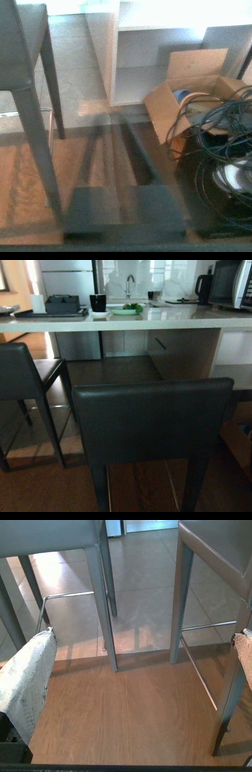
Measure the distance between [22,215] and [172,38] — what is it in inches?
40.72

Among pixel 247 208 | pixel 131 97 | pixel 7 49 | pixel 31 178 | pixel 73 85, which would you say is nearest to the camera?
pixel 7 49

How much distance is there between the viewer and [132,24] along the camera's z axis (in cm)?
78.3

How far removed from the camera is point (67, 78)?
4.283ft

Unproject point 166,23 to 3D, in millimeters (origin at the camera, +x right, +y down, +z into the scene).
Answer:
(136, -355, 804)

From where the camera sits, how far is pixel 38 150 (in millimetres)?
445

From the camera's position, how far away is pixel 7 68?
1.070ft

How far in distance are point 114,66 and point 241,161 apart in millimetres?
532

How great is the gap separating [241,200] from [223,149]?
0.393 feet

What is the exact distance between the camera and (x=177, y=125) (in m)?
0.76

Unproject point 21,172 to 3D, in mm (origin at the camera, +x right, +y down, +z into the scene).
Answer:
(-405, 181, 820)

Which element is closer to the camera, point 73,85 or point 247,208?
point 247,208

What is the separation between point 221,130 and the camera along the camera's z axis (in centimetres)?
62.9

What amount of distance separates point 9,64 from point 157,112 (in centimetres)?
62.6

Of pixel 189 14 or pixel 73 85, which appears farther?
pixel 73 85

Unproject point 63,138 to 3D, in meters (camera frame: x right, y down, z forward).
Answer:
(-0.275, 0.057, 0.963)

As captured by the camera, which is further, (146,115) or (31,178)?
(146,115)

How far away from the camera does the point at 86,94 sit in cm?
120.1

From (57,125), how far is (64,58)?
740mm

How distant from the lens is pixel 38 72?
1.36 m

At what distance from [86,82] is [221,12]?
0.72 meters

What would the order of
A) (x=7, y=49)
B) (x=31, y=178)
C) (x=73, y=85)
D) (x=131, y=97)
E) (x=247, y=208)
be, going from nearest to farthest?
(x=7, y=49) < (x=247, y=208) < (x=31, y=178) < (x=131, y=97) < (x=73, y=85)

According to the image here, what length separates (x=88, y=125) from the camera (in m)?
1.04
